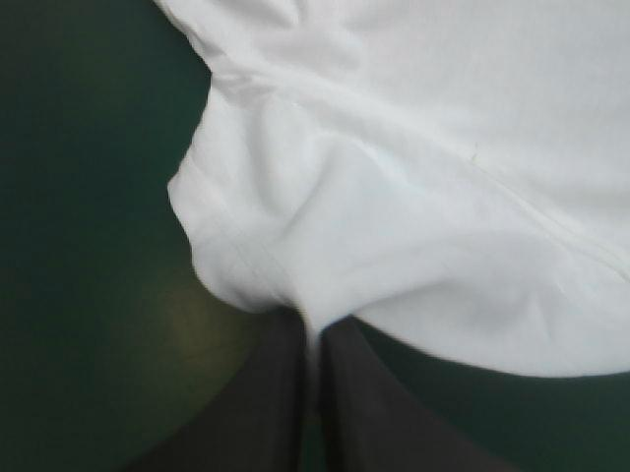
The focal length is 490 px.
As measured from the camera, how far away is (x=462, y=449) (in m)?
0.063

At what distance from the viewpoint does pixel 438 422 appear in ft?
0.233

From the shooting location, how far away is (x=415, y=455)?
0.200ft

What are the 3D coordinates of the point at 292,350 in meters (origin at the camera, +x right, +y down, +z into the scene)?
(-0.004, 0.027, 0.094)

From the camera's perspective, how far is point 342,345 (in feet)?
0.309

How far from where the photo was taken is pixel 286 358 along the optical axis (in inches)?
3.54

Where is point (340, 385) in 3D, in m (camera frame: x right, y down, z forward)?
(0.005, 0.029, 0.082)

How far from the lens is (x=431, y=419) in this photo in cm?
7.2

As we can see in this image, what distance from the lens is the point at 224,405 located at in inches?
2.97

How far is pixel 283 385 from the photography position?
0.081m

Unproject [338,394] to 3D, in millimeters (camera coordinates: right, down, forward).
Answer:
(4, 30, 80)

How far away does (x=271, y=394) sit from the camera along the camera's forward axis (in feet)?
0.255
